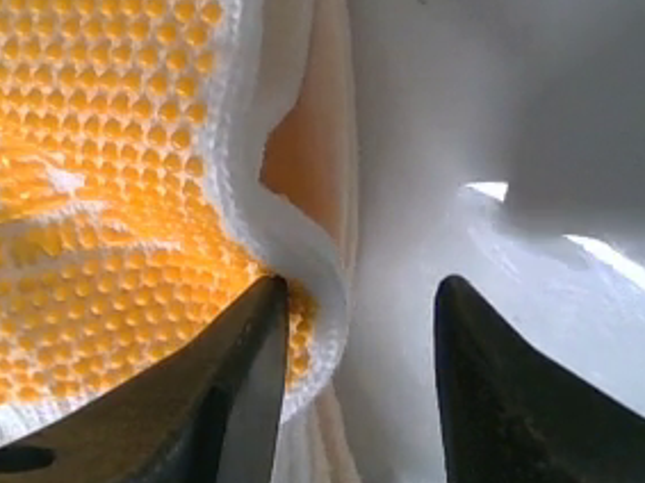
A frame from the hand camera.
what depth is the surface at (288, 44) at 0.133 m.
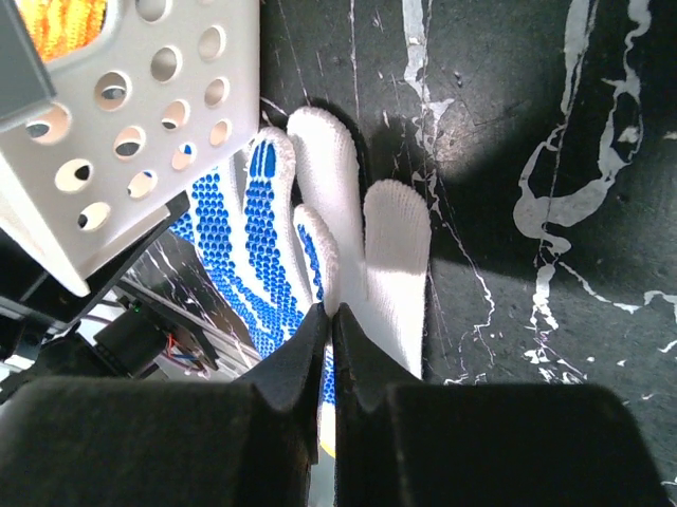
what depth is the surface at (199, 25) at 0.102 m.
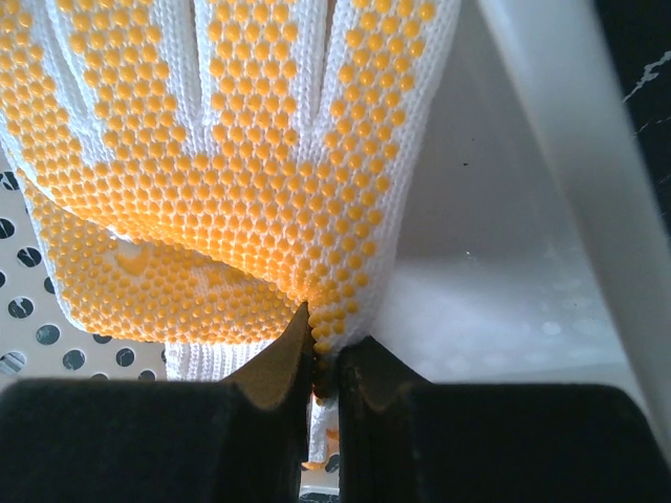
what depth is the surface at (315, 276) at 0.103 m.
